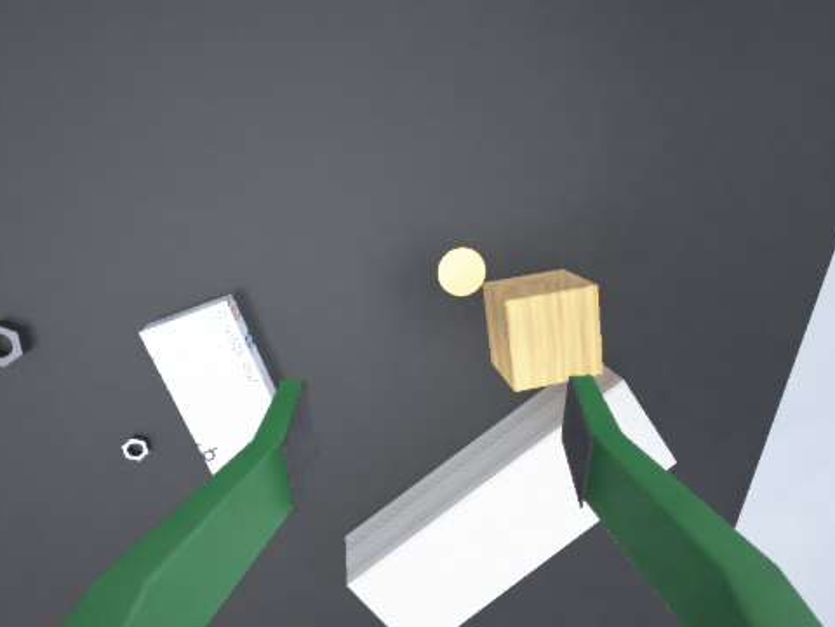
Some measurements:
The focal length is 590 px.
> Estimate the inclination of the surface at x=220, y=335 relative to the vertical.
90°.
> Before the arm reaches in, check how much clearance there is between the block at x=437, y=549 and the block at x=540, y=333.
1.0 cm.
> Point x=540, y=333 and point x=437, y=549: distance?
10.9 cm.
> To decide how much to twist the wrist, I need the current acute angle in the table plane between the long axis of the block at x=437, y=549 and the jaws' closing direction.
35°.
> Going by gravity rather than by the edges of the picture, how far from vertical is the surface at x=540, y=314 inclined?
90°.
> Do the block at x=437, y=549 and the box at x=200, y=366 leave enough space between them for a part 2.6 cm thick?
Yes.
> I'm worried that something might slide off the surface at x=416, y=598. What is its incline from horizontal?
0°.
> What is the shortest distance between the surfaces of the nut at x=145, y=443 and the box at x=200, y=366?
2.3 cm.
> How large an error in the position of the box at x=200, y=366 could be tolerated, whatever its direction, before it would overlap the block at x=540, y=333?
10.0 cm.
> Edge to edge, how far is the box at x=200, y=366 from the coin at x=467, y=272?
8.9 cm.
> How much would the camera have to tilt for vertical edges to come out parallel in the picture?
74°.
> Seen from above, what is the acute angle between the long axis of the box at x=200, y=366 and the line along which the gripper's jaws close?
72°.
